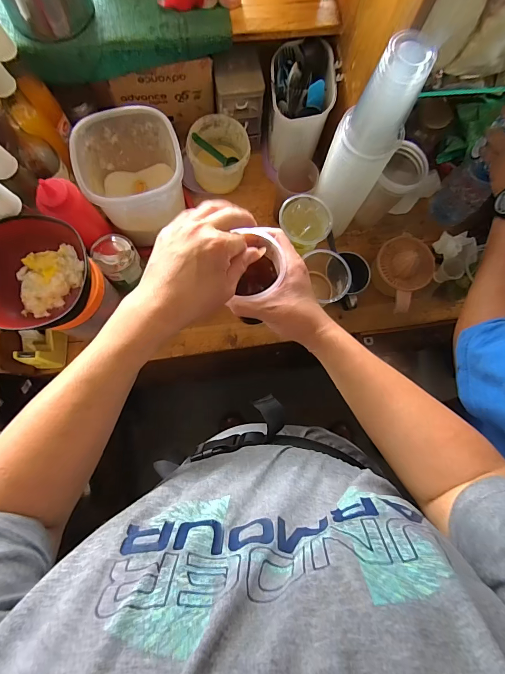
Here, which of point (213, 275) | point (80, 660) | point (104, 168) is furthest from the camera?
point (104, 168)

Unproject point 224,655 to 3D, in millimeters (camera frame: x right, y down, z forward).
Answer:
(-14, 158, 171)

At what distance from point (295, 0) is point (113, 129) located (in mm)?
382

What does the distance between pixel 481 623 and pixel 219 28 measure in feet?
2.511

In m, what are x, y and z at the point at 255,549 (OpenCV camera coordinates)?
(0.002, 0.142, 0.230)

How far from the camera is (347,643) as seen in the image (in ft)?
0.536

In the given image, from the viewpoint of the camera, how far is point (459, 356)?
1.627 ft

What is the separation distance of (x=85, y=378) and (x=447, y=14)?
0.585 meters

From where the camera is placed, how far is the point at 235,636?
7.13 inches

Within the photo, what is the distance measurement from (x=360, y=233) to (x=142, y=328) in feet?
1.966

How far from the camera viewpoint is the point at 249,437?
411 mm

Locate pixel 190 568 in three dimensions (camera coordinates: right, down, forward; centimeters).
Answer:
(-4.0, 14.8, 21.9)

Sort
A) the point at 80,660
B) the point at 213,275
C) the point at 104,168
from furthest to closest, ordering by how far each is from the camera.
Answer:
the point at 104,168 → the point at 213,275 → the point at 80,660

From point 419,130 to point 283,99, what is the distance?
0.264m

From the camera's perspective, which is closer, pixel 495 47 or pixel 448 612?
pixel 448 612

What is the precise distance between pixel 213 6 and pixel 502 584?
823mm

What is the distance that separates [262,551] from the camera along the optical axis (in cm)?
22.9

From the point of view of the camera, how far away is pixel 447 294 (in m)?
0.710

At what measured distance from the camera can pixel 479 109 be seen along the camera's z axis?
71.8 cm

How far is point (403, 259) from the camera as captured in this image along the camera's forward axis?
0.655m

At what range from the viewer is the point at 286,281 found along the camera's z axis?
380 millimetres

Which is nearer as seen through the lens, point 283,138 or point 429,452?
point 429,452

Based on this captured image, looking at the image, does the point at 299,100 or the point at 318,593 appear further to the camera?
the point at 299,100
